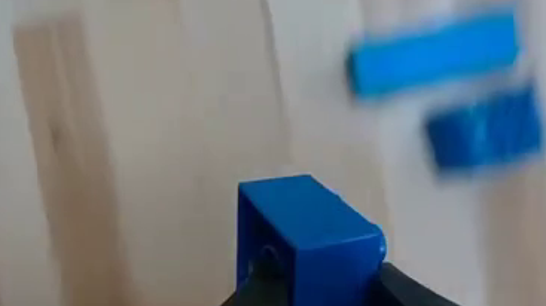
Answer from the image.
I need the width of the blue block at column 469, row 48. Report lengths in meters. 0.025m
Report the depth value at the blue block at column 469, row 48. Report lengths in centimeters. 21.8cm
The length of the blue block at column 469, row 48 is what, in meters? 0.077m
